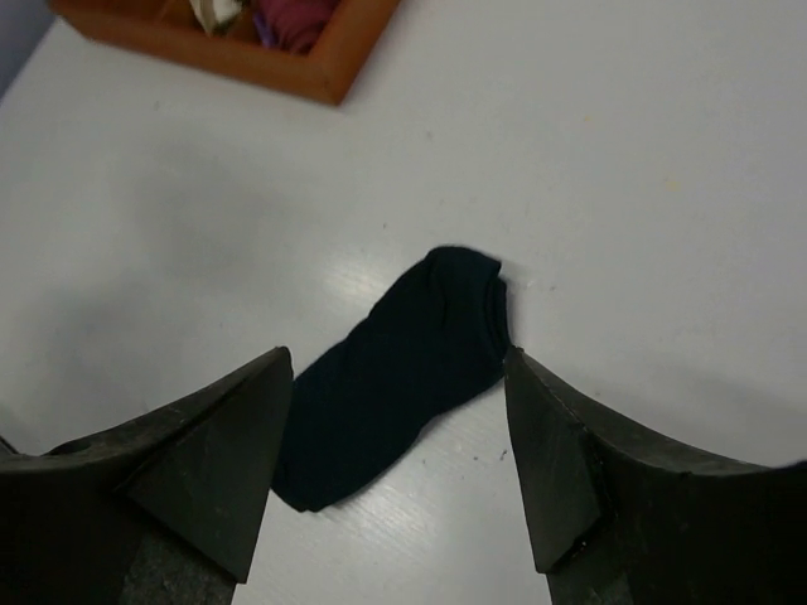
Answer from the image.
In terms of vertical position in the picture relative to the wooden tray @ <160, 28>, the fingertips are further down.
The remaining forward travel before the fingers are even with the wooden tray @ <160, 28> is 36.0 cm.
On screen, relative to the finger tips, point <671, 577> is lower.
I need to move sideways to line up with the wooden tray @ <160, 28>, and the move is 21.2 cm left.
